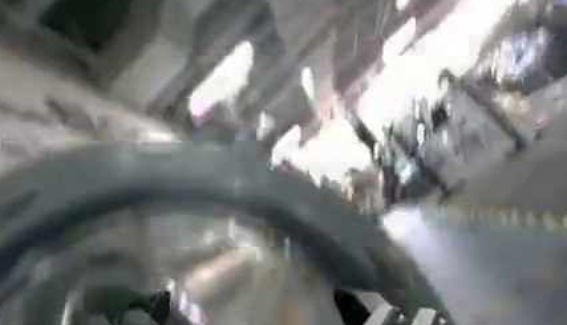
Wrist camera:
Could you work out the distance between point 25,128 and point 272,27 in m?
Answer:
4.11 m
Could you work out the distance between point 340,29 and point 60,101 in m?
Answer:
4.66 m
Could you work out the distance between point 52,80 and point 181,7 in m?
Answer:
1.75 m
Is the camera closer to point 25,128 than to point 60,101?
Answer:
yes
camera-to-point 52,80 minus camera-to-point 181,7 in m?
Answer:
-1.15 m
